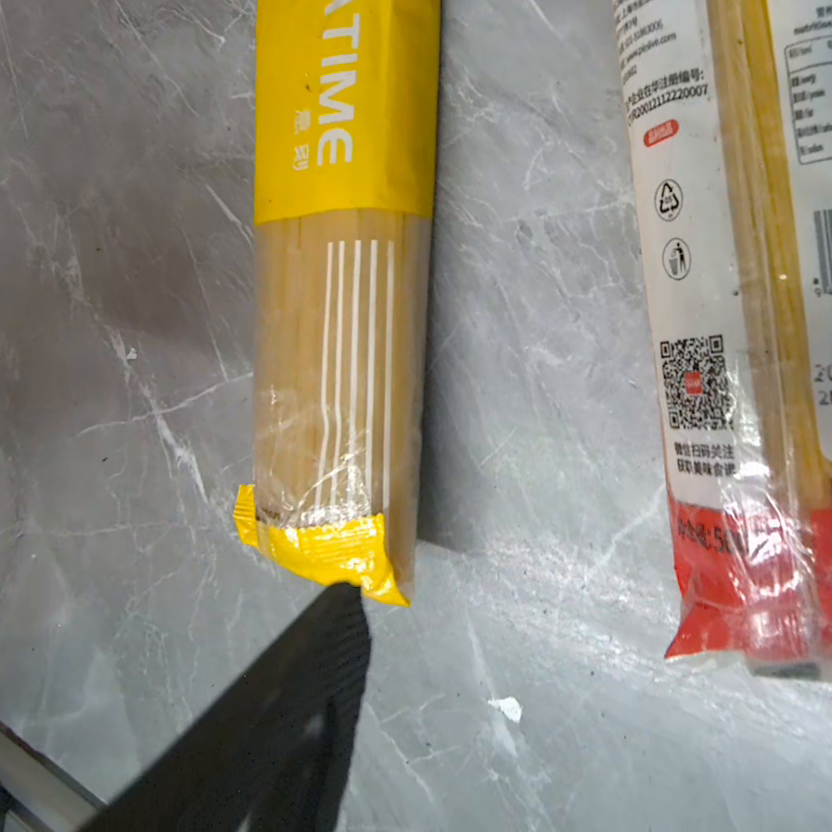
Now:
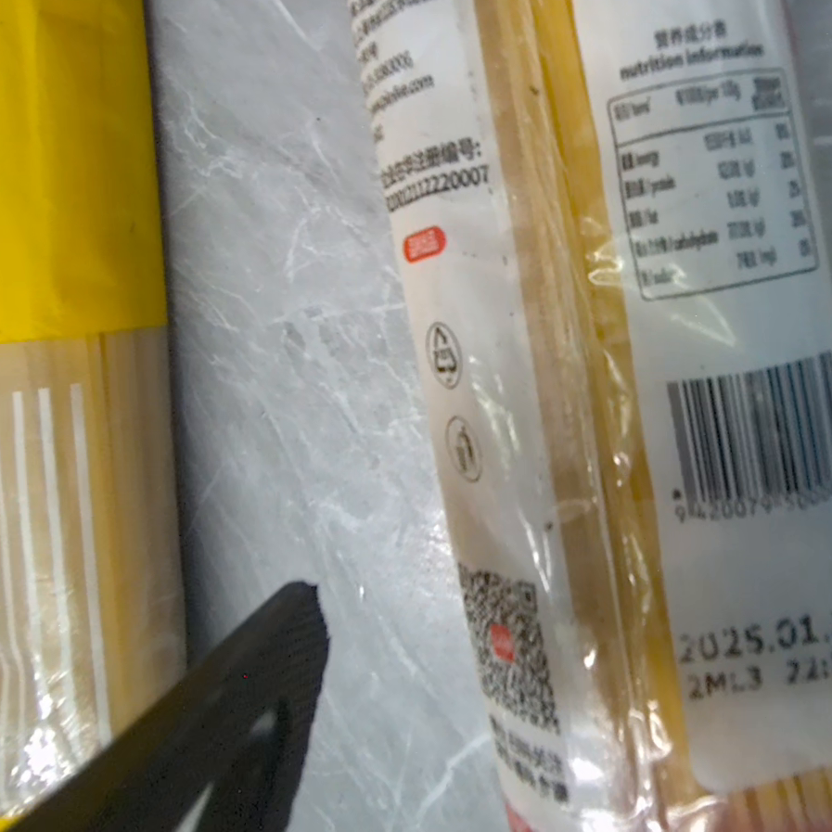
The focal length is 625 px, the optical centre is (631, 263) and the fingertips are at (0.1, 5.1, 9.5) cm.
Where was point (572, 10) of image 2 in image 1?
out of view
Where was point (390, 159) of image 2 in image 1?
[640, 85]
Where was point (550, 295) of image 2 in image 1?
[741, 161]
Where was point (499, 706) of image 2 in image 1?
[685, 429]
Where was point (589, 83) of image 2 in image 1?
[773, 38]
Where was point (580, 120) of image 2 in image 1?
[766, 59]
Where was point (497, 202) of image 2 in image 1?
[712, 105]
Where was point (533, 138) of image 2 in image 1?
[736, 69]
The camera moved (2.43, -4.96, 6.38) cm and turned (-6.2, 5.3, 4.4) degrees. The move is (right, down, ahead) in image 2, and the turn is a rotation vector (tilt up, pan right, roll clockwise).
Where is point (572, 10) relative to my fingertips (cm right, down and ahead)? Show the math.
In image 1: out of view, so can't triangulate
Depth by eye ≈ 9.9 cm
Right of the camera ≈ -0.9 cm
Down from the camera ≈ -3.7 cm
From the fingertips = (right, down, depth) - fingertips = (-0.9, -3.7, 9.9) - (0.1, 5.1, 9.5) = (-1.0, -8.8, 0.4) cm
Would closing now pinch that exact spot? no
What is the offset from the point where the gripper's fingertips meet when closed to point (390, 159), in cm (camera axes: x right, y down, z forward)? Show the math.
In image 1: (640, 85)
Lens distortion: small
With the camera's turn undone = (640, 85) rotated by (6.2, -5.3, -4.4) degrees = (564, 10)
Shift in x = 564 - 390 = 174 px
Pixels from centre = 564 - 631 = -67 px
Depth = (focal length · move right - pixels from centre · move ahead) / shift = (625 · 2.43 - (-67) · 6.38) / 174 = (1518.75 - (-427.46)) / 174 = 1946.21 / 174 = 11.2 cm
Right of the camera ≈ -4.3 cm
Down from the camera ≈ -1.7 cm
From the fingertips = (right, down, depth) - fingertips = (-4.3, -1.7, 11.2) - (0.1, 5.1, 9.5) = (-4.4, -6.8, 1.7) cm
Would closing now pinch that exact spot? no
